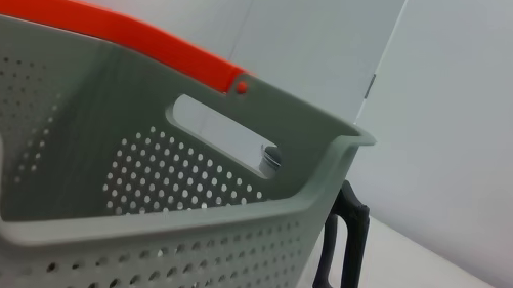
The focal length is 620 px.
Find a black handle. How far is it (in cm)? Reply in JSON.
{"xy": [347, 206], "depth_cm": 55.6}
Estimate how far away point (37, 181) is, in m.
0.49
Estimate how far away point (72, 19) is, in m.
0.48
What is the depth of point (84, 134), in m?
0.50
